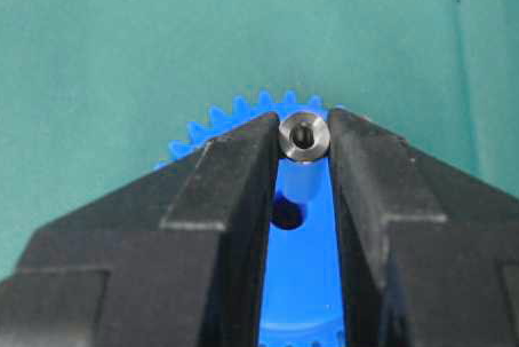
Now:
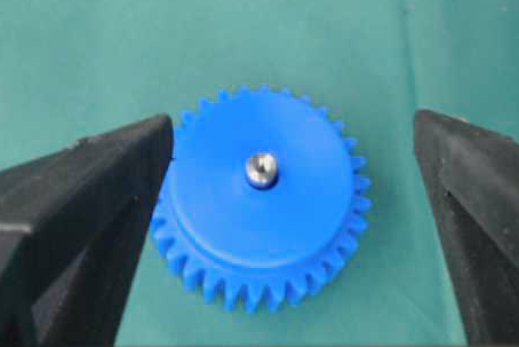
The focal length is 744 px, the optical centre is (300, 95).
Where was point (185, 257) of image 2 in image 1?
hidden
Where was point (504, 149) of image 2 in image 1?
on the gripper
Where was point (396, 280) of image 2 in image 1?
hidden
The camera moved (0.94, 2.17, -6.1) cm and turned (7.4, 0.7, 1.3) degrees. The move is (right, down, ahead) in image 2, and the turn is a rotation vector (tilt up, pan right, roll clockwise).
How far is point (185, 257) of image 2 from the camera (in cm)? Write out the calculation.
Match in image 1: hidden, so can't triangulate
Estimated depth ≈ 27.9 cm
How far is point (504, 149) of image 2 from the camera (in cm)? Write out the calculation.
Match in image 1: it moves with the camera, so can't triangulate
Estimated depth ≈ 11.4 cm
